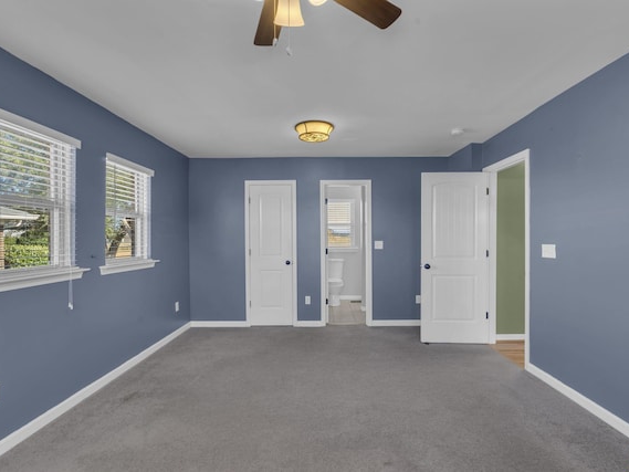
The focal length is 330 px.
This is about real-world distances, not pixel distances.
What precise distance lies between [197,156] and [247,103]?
217 centimetres

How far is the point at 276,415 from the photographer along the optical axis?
7.86ft

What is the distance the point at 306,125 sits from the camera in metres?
3.23

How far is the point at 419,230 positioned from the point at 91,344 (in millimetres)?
3974

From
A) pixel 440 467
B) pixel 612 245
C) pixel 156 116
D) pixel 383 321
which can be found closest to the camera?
pixel 440 467

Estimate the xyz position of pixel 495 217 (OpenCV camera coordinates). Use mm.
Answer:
(2140, -222, 3849)

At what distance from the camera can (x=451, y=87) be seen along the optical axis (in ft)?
8.25

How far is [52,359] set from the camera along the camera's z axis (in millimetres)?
2377

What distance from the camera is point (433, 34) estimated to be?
1845mm

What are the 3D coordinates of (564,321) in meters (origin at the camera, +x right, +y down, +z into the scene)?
(2.03, 0.69, 2.63)

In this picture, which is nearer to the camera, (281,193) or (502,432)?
(502,432)

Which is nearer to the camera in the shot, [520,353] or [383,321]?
[520,353]

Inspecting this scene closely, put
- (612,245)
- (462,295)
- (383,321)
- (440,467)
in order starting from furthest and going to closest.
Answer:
(383,321) → (462,295) → (612,245) → (440,467)

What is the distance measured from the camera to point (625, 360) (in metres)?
2.09

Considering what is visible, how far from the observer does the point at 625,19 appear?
1700 mm

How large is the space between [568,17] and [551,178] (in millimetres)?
1427

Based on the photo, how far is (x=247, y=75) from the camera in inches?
92.3

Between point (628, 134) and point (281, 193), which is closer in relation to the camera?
point (628, 134)

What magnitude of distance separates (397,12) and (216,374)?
3.10m

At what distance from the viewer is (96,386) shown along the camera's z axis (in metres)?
2.81

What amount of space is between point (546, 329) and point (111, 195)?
13.4 feet

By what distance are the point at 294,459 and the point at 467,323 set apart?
276 cm

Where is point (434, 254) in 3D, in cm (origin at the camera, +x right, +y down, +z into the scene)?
(143, 22, 388)
